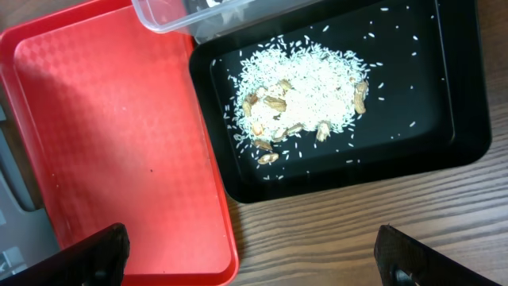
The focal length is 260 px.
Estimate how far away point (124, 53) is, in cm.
33.4
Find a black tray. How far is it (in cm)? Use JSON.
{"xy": [445, 142], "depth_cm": 28.0}
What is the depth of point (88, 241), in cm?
7.4
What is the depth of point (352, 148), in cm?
30.0
